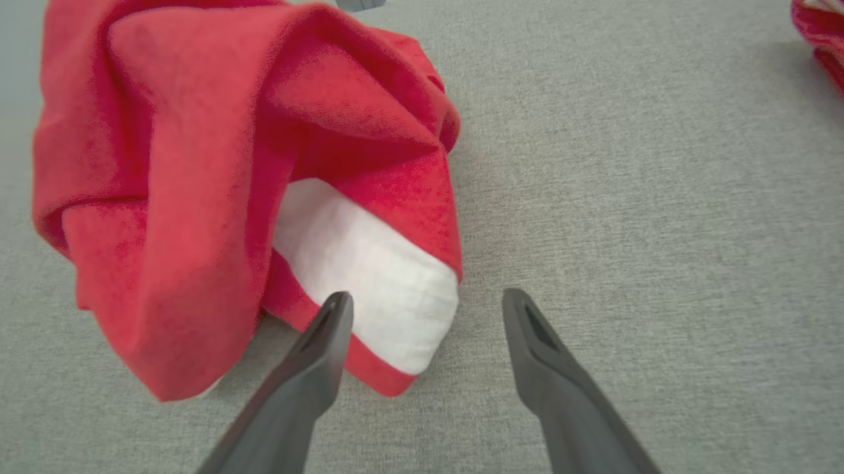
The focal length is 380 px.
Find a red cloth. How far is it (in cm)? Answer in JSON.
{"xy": [219, 97], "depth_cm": 8.8}
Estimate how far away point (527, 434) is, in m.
0.133
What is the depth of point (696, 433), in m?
0.122
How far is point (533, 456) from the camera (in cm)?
13.0
